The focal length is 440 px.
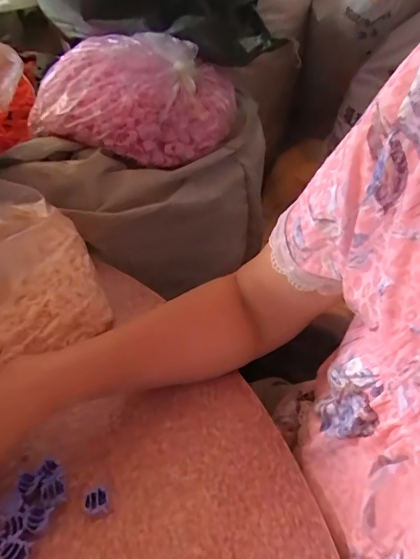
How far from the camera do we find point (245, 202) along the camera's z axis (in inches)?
28.28

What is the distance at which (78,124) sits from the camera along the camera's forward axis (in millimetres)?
580

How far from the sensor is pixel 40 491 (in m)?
0.322

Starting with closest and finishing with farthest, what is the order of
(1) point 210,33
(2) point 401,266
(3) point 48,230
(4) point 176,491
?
(2) point 401,266
(4) point 176,491
(3) point 48,230
(1) point 210,33

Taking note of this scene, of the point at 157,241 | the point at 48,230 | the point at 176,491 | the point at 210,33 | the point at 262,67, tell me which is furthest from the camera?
the point at 262,67

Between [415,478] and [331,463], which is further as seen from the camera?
[331,463]

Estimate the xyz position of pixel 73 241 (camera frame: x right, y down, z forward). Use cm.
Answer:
(-14.2, -3.9, 45.8)

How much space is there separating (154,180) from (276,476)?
396 millimetres

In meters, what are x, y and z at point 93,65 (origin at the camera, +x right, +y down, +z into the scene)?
(-0.168, -0.307, 0.633)

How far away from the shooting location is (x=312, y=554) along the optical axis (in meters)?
0.304

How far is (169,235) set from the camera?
0.605 metres

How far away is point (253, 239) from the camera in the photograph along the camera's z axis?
2.560ft

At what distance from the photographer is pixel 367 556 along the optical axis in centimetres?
29.9

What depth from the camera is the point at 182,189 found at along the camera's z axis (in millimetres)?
601

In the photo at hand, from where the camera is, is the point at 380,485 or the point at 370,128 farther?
the point at 380,485

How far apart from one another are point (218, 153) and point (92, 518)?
49.0 centimetres

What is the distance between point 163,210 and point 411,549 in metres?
0.438

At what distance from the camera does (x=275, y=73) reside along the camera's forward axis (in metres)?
1.073

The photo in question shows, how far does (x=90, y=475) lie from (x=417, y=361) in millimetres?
253

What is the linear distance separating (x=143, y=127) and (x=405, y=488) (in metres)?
0.485

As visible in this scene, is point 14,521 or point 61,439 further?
point 61,439

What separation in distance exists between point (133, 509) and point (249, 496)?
0.285 ft

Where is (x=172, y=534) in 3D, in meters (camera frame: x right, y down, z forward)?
(-0.027, 0.181, 0.313)
